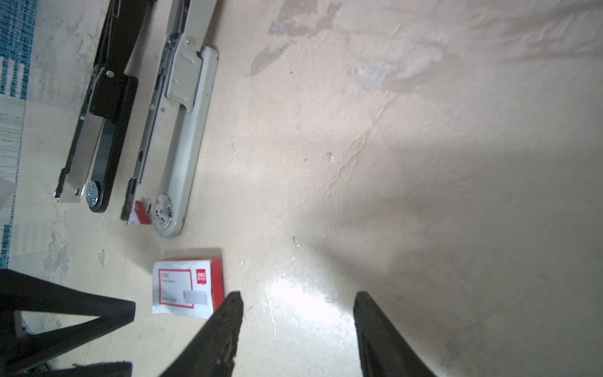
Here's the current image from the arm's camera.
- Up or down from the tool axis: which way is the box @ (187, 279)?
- down
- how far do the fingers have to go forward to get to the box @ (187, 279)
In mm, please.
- roughly 54 millimeters
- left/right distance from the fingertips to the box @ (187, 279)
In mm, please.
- left by 83 millimeters
